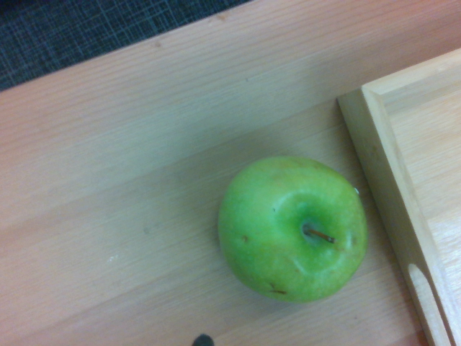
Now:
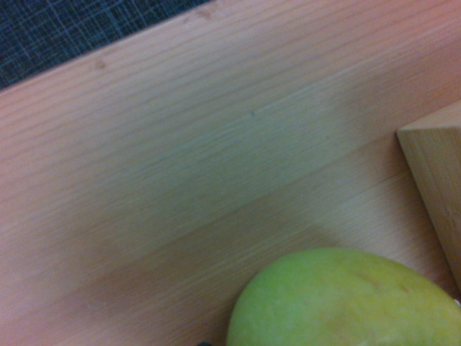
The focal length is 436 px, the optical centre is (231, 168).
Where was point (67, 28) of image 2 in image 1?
[112, 28]
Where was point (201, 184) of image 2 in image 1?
[212, 121]
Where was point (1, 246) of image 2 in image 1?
[92, 147]
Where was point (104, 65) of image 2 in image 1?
[160, 45]
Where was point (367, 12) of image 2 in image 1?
[322, 21]
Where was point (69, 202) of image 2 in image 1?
[133, 125]
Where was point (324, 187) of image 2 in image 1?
[289, 129]
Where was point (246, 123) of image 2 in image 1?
[242, 85]
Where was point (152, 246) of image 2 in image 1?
[180, 157]
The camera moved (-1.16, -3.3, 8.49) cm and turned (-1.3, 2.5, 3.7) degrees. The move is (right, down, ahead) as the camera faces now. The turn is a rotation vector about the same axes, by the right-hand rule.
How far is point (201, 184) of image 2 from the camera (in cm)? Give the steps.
Same point in image 1: (212, 121)
Lens distortion: small
With the camera's turn undone = (212, 121) rotated by (1.3, -2.5, -3.7) degrees = (189, 113)
Disparity in y = 113 - 184 = -71 px
Pixels from centre = 113 - 168 = -55 px
Depth = (focal length * move down - pixels from centre * move ahead) / disparity = (436 * (-3.3) - (-55) * 8.49) / (-71) = (-1438.8 - (-466.95)) / (-71) = -971.85 / (-71) = 13.7 cm
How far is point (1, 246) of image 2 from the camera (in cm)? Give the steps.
Same point in image 1: (92, 147)
Lens distortion: small
With the camera's turn undone = (92, 147) rotated by (1.3, -2.5, -3.7) degrees = (69, 146)
Disparity in y = 146 - 246 = -100 px
Pixels from centre = 146 - 168 = -22 px
Depth = (focal length * move down - pixels from centre * move ahead) / disparity = (436 * (-3.3) - (-22) * 8.49) / (-100) = (-1438.8 - (-186.78)) / (-100) = -1252.02 / (-100) = 12.5 cm
